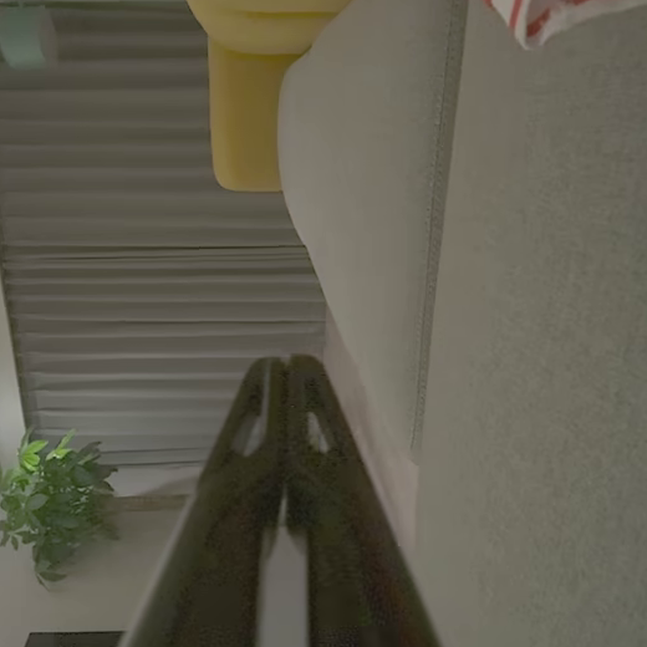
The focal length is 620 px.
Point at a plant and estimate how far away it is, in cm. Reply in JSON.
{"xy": [55, 490], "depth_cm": 331.7}
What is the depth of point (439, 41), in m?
0.520
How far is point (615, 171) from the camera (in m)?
0.195
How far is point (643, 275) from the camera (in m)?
0.181
